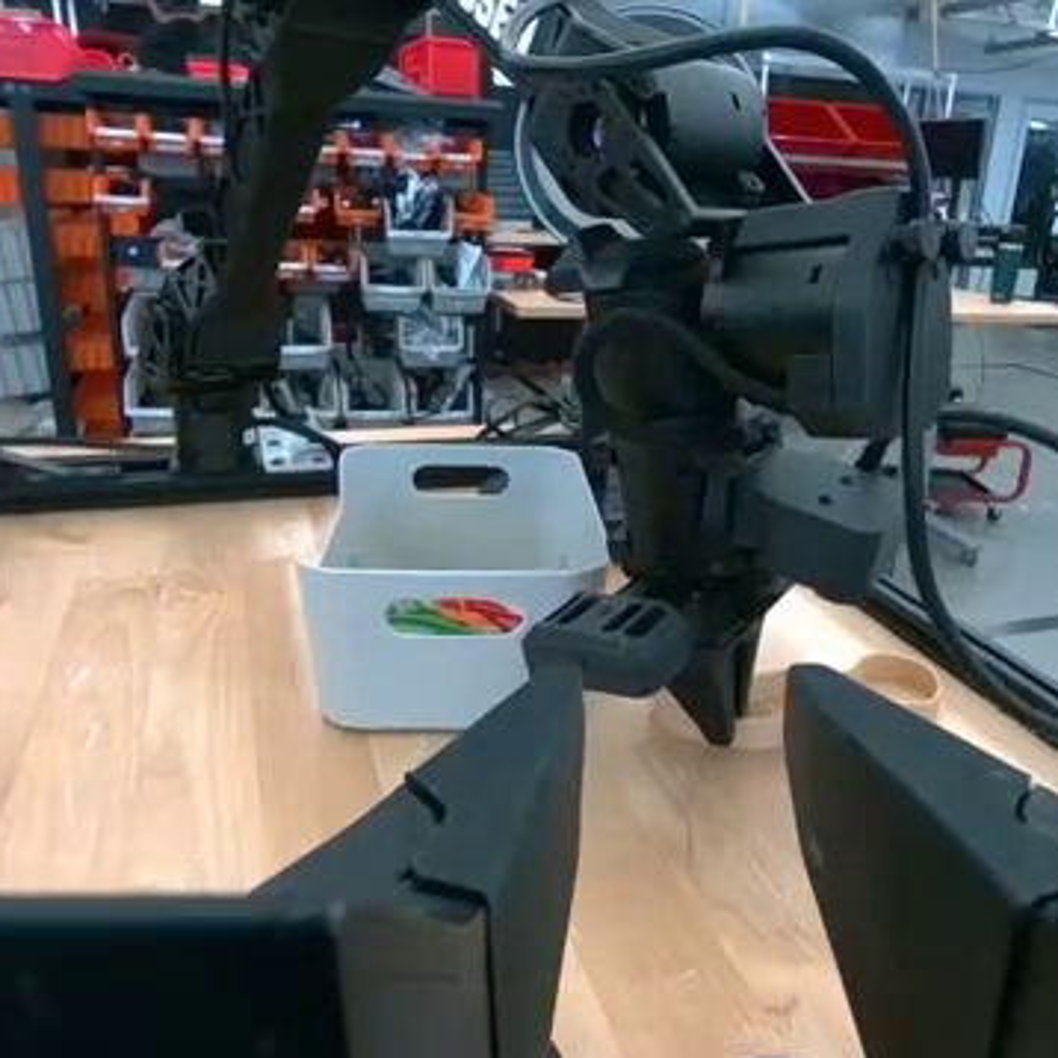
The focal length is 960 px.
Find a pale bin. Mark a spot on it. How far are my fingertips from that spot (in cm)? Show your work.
Where the fingertips would meet: at (680, 703), depth ≈ 10.9 cm
Pale bin: at (421, 577), depth ≈ 39.2 cm
Forward = object depth − fingertip depth = 39.2 − 10.9 = 28.3 cm
Right of the fingertips ≈ -7.8 cm
Down from the fingertips ≈ -0.3 cm
Straight-line distance = √(forward² + right² + down²) = √(28.3² + (-7.8)² + (-0.3)²) = 29.4 cm
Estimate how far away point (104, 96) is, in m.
2.192
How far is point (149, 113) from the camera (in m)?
2.174
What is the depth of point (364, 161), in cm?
213.4
